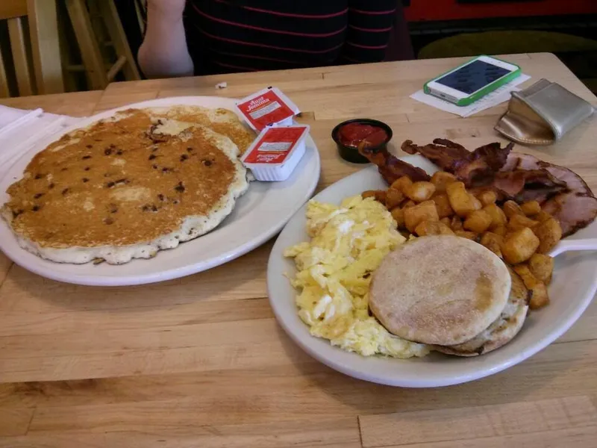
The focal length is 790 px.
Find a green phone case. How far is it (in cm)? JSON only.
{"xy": [483, 89], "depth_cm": 88.6}
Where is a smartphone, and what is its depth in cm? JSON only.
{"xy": [472, 80], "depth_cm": 90.5}
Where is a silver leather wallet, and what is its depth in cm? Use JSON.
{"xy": [542, 113], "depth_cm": 80.6}
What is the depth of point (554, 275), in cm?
64.1
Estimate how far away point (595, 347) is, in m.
0.621
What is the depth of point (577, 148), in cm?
80.6
